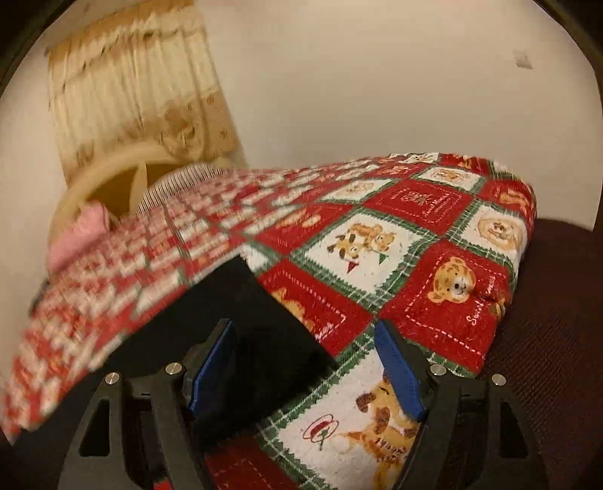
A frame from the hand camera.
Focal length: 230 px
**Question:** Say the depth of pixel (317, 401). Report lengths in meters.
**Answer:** 0.102

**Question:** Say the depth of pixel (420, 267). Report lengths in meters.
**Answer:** 0.150

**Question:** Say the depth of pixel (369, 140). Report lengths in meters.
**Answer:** 1.183

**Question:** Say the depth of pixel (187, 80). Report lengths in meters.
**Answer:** 1.312

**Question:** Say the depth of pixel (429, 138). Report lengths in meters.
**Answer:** 0.898

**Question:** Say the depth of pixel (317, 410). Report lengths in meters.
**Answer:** 0.097

